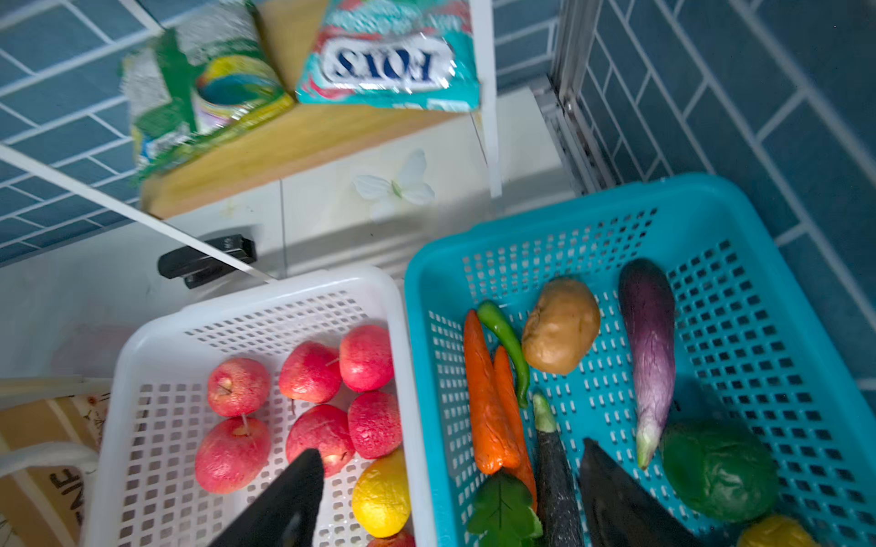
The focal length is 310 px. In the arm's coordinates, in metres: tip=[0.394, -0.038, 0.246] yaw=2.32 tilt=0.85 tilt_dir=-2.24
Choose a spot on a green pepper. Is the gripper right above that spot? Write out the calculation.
Green pepper: pixel (491, 316)
Where the gripper would land: (478, 430)
Error right in the picture ≈ 0.016 m
Error up in the picture ≈ 0.099 m
Picture right, in the arm's axes = (cos(yaw), sin(yaw)) = (cos(2.32), sin(2.32)) = (-0.681, 0.732)
Picture up, in the arm's axes = (-sin(yaw), cos(yaw)) = (-0.732, -0.681)
Move = error right × picture right + error up × picture up = 0.016 × (-0.681, 0.732) + 0.099 × (-0.732, -0.681) = (-0.083, -0.056) m
Target = tip + move = (0.394, -0.038) + (-0.083, -0.056) = (0.311, -0.094) m
Length of the move = √((-0.083)² + (-0.056)²) = 0.100 m
Lined up (within 0.02 m)? 0.100 ≥ 0.02, so no
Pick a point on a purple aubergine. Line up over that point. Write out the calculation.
Purple aubergine: pixel (646, 293)
Where the gripper would land: (478, 430)
Error right in the picture ≈ 0.156 m
Error up in the picture ≈ 0.108 m
Picture right, in the arm's axes = (cos(yaw), sin(yaw)) = (cos(2.32), sin(2.32)) = (-0.681, 0.732)
Picture up, in the arm's axes = (-sin(yaw), cos(yaw)) = (-0.732, -0.681)
Move = error right × picture right + error up × picture up = 0.156 × (-0.681, 0.732) + 0.108 × (-0.732, -0.681) = (-0.185, 0.041) m
Target = tip + move = (0.394, -0.038) + (-0.185, 0.041) = (0.209, 0.003) m
Length of the move = √((-0.185)² + 0.041²) = 0.189 m
Lined up already (within 0.02 m)? 0.189 ≥ 0.02, so no
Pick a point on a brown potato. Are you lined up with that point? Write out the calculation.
Brown potato: pixel (561, 331)
Where the gripper would land: (478, 430)
Error right in the picture ≈ 0.075 m
Error up in the picture ≈ 0.075 m
Picture right, in the arm's axes = (cos(yaw), sin(yaw)) = (cos(2.32), sin(2.32)) = (-0.681, 0.732)
Picture up, in the arm's axes = (-sin(yaw), cos(yaw)) = (-0.732, -0.681)
Move = error right × picture right + error up × picture up = 0.075 × (-0.681, 0.732) + 0.075 × (-0.732, -0.681) = (-0.106, 0.004) m
Target = tip + move = (0.394, -0.038) + (-0.106, 0.004) = (0.288, -0.034) m
Length of the move = √((-0.106)² + 0.004²) = 0.106 m
Lined up (within 0.02 m)? 0.106 ≥ 0.02, so no
